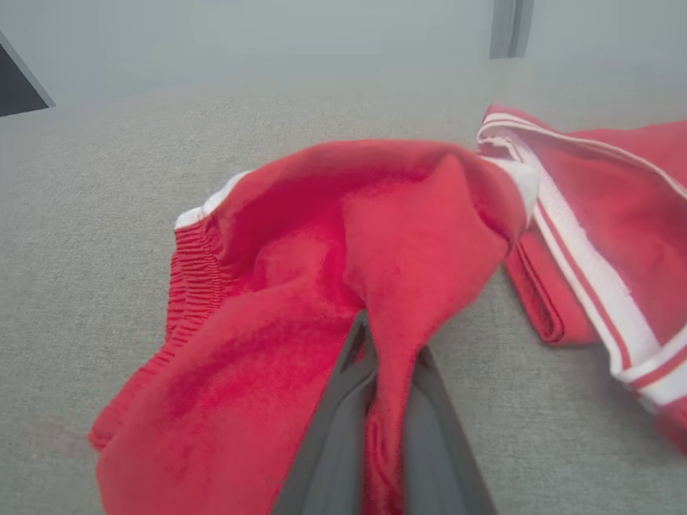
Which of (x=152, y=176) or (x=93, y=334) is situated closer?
(x=93, y=334)

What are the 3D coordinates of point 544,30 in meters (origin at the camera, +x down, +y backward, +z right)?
(-0.393, -0.596, 0.346)

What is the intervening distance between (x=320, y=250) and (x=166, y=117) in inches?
12.34

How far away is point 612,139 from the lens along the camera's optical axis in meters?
0.189

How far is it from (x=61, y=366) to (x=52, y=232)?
4.60 inches

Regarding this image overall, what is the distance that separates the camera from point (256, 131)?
310 millimetres

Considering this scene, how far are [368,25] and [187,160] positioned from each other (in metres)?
0.512

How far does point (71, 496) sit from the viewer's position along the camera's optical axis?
155mm

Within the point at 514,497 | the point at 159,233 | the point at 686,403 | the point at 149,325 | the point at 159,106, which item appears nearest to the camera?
the point at 686,403

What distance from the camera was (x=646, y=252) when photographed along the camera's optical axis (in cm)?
14.7

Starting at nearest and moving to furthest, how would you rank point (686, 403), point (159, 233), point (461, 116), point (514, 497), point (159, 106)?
point (686, 403) < point (514, 497) < point (159, 233) < point (461, 116) < point (159, 106)

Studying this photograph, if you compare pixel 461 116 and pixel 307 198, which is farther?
pixel 461 116

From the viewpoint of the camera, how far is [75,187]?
301 mm

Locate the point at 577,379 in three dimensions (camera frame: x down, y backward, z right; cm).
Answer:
(5.3, -13.9, 10.2)

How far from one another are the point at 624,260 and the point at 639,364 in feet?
0.184

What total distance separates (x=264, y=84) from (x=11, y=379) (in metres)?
0.323

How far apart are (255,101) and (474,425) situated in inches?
13.44

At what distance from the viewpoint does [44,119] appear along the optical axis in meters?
0.440

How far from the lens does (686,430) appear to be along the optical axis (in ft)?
0.320

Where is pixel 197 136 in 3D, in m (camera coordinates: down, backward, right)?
(-0.102, -0.323, -0.124)

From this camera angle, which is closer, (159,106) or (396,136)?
(396,136)

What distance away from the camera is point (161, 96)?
42.0 cm

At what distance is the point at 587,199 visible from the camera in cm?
17.2
